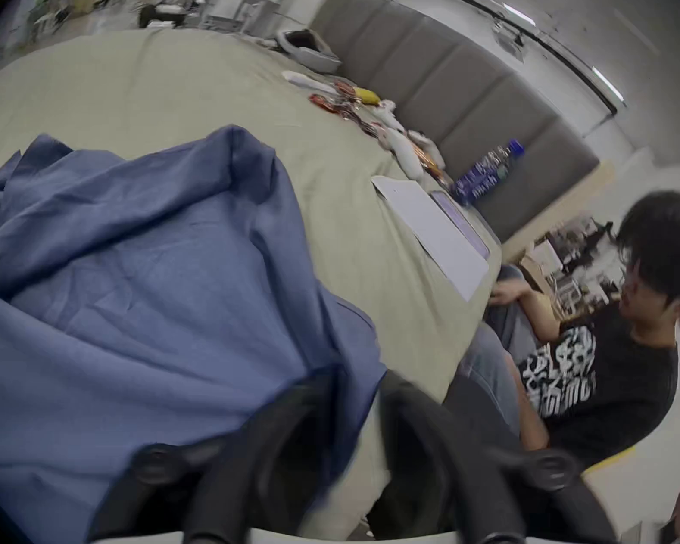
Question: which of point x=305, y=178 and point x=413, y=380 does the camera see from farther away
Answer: point x=305, y=178

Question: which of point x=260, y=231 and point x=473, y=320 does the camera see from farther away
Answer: point x=473, y=320

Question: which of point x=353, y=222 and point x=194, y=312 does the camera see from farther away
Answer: point x=353, y=222

